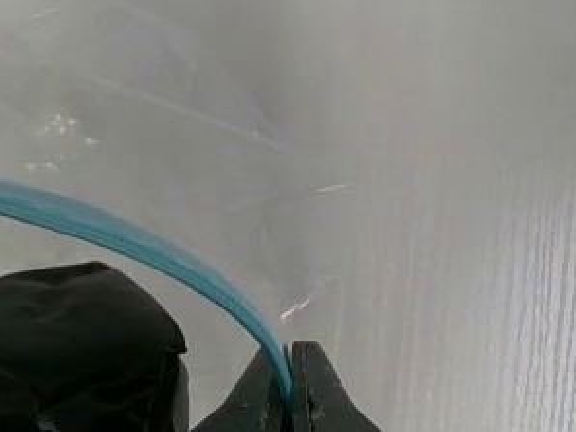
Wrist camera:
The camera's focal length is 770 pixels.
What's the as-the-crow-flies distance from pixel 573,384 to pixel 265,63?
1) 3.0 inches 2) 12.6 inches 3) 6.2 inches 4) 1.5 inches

3

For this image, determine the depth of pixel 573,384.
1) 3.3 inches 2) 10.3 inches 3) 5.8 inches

2

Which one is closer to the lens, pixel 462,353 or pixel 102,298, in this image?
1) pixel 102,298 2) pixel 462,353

1

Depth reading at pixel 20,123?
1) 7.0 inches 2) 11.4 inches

2

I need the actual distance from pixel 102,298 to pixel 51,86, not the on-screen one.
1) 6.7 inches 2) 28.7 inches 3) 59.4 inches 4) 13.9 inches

1

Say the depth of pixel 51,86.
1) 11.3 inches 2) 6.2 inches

1

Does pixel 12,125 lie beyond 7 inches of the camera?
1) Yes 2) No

1

